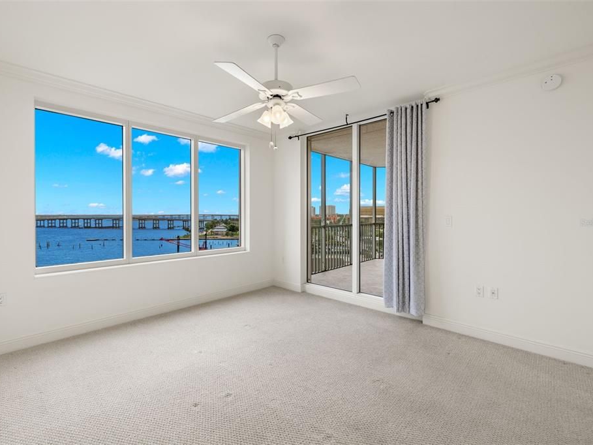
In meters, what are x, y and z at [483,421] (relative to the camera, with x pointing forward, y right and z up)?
(1.94, 1.14, -1.22)

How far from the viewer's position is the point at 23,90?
2775 millimetres

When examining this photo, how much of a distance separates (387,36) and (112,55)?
2.22 metres

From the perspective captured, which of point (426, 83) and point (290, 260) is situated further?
point (290, 260)

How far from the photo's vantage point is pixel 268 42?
7.76ft

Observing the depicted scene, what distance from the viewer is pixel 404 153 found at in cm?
359

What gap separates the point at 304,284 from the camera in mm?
4936

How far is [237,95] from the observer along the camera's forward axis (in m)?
3.41

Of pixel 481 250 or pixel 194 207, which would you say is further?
pixel 194 207

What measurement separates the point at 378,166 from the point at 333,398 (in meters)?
3.26

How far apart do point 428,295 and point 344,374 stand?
1.62m

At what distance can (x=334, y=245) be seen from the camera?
18.0ft

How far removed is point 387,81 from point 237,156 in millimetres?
2598

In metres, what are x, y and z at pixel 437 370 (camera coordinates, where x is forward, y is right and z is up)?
(2.55, 1.13, -1.19)

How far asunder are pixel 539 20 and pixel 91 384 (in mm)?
4100

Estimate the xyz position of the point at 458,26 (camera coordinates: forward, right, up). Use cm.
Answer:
(224, 115, 139)

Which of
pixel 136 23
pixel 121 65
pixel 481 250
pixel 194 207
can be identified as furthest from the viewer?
pixel 194 207

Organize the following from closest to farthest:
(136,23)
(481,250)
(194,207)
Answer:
(136,23)
(481,250)
(194,207)

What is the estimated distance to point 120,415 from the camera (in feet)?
6.22

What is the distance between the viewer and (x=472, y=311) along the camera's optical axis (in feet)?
10.8

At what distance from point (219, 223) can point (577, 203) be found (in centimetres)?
406

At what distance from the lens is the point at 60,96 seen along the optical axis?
301cm

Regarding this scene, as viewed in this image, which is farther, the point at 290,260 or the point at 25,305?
the point at 290,260
